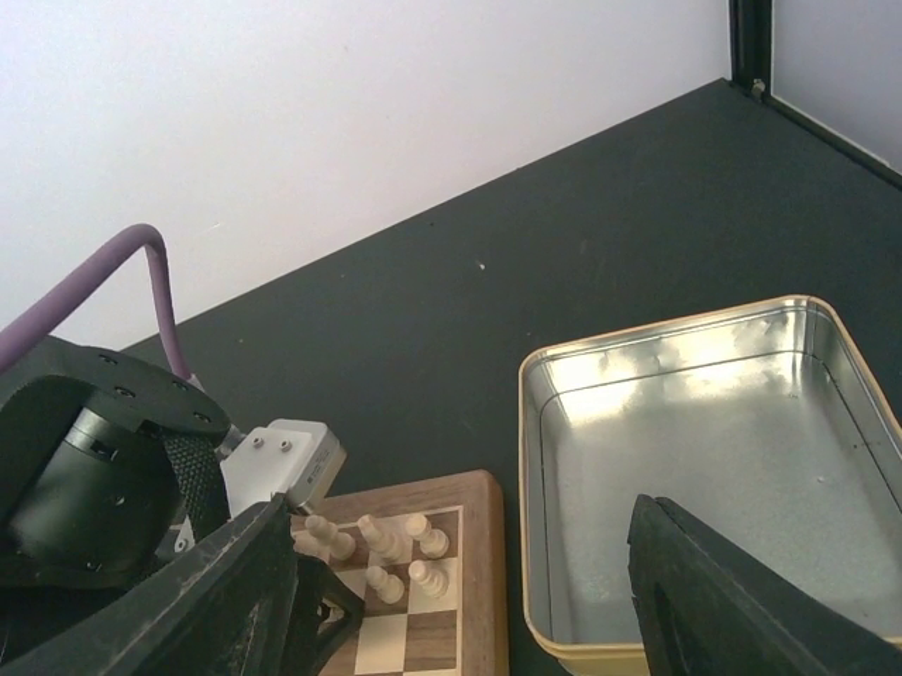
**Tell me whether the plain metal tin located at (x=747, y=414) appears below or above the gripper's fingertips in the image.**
above

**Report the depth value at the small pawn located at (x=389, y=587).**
approximately 12.5 inches

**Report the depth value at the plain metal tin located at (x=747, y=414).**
approximately 13.4 inches

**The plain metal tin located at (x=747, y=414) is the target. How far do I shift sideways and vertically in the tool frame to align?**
right by 7.1 inches / down by 4.7 inches

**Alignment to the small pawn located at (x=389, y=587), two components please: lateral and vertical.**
left by 1.5 inches / down by 7.7 inches

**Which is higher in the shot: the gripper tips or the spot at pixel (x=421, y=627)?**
the gripper tips

